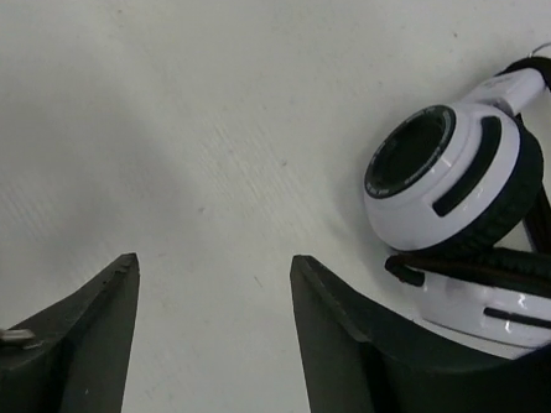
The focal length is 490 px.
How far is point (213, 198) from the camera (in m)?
0.322
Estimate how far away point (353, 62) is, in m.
0.323
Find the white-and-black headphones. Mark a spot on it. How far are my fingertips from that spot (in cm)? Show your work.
Where the fingertips would meet: pixel (213, 261), depth ≈ 14.9 cm
White-and-black headphones: pixel (455, 176), depth ≈ 24.3 cm
Forward = object depth − fingertip depth = 24.3 − 14.9 = 9.4 cm
Right of the fingertips ≈ 12.0 cm
Down from the fingertips ≈ -2.8 cm
Straight-line distance = √(forward² + right² + down²) = √(9.4² + 12.0² + (-2.8)²) = 15.5 cm
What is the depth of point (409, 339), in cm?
8.0
